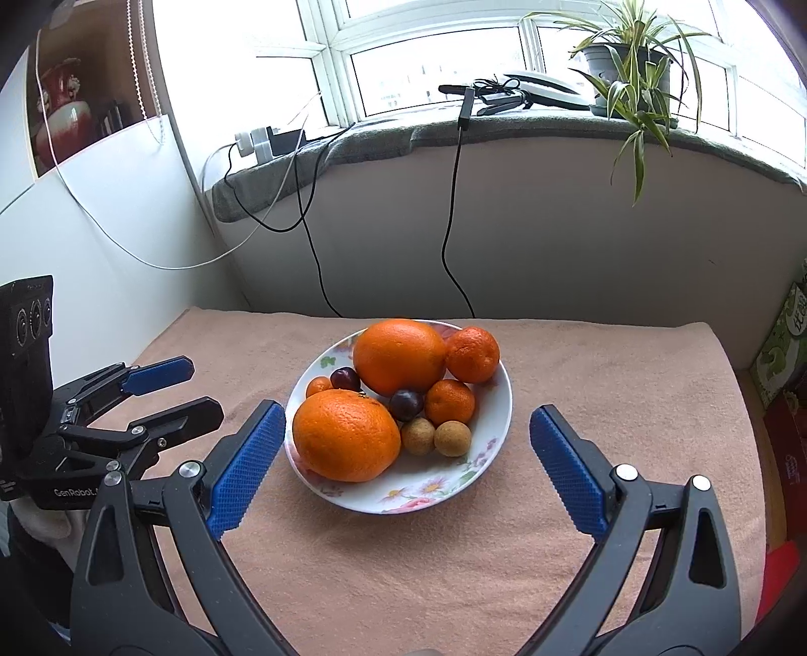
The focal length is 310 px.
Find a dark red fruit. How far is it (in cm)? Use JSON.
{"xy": [404, 404], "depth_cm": 21.0}
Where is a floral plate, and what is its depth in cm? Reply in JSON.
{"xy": [413, 484], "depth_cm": 18.4}
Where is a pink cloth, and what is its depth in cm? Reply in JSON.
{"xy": [466, 575], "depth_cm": 14.0}
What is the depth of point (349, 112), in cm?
99.0
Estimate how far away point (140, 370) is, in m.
0.157
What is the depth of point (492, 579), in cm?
13.4
